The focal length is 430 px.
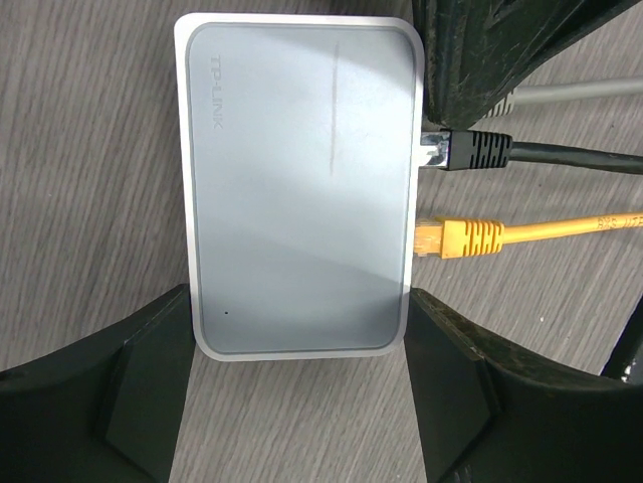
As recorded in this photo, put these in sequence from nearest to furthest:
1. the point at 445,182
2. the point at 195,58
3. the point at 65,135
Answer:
the point at 195,58 → the point at 65,135 → the point at 445,182

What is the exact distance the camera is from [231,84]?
0.115 meters

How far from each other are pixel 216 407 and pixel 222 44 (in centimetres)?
12.9

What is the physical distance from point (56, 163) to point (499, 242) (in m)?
0.145

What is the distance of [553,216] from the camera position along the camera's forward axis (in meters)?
0.184

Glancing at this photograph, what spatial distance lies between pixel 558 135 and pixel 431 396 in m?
0.123

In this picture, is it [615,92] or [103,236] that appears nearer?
[103,236]

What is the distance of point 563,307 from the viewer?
197 mm

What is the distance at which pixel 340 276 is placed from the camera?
0.440 ft

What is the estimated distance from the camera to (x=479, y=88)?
0.397 feet

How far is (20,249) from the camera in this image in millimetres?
137

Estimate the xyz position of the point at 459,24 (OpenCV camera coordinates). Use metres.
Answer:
(0.032, -0.050, 0.100)

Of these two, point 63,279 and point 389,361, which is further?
point 389,361

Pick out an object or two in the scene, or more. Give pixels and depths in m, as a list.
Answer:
- yellow plug [462, 236]: 0.142 m
- black plug [472, 151]: 0.137 m
- table [10, 201]: 0.133 m

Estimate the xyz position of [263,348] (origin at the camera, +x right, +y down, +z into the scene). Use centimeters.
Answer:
(-1.9, 3.5, 14.1)

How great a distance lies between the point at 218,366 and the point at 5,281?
0.078 m

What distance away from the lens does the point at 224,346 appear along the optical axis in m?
0.139

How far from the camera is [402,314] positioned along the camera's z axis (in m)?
0.142
